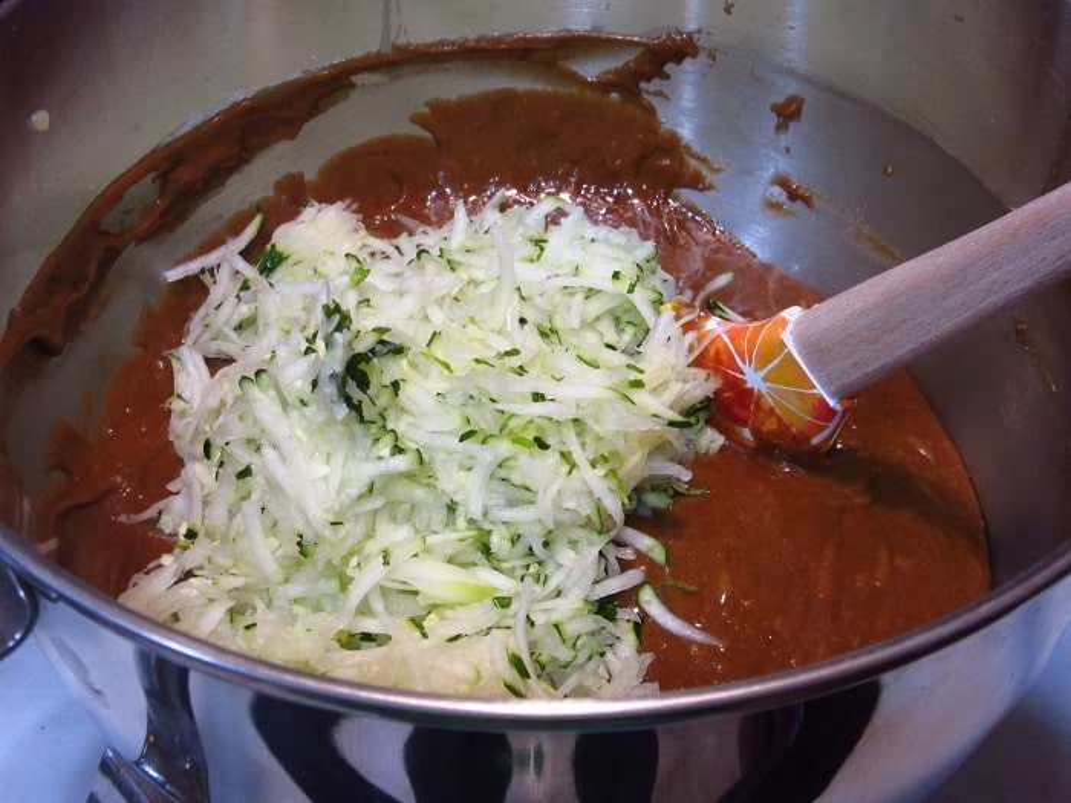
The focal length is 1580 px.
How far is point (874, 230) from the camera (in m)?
0.415
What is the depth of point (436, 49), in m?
0.410
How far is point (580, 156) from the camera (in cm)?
42.9
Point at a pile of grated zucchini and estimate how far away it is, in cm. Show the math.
Location: (426, 448)
Opposite edges: (123, 595), (701, 370)
Apparent size = sqrt((701 - 123)^2 + (595 - 370)^2) = 620 px
Actual size: about 13.5 cm
Depth = focal length * actual size / apparent size = 1580 * 13.5 / 620 = 34.4 cm
